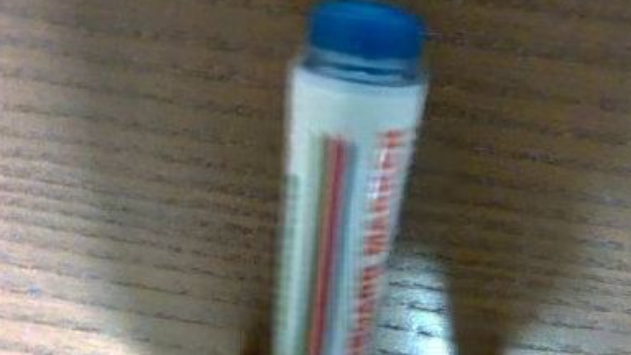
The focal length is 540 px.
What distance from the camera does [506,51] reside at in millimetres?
73

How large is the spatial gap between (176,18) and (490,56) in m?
0.044

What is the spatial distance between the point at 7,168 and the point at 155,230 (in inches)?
0.94

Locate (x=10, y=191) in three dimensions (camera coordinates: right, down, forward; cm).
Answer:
(-4.8, 0.2, 8.9)

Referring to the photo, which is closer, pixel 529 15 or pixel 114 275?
pixel 529 15

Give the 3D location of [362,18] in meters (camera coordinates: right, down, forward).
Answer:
(0.006, -0.019, 0.066)

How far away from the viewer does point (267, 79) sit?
78 millimetres

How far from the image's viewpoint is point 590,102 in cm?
7.4

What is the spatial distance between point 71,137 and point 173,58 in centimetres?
2.1

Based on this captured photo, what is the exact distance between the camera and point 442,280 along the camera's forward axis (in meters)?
0.087

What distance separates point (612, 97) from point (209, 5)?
0.058 meters

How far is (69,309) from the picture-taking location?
0.096 m

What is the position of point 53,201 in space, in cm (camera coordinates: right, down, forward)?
(-4.1, 0.4, 8.9)

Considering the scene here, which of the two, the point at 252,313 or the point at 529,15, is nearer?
the point at 529,15

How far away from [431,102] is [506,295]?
0.036 metres

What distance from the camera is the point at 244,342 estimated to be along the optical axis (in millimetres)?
95

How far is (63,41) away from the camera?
0.079 meters

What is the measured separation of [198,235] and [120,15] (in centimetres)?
3.4

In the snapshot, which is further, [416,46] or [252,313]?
[252,313]

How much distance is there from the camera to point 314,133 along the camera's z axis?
0.068 m

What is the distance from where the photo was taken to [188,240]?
0.292 ft
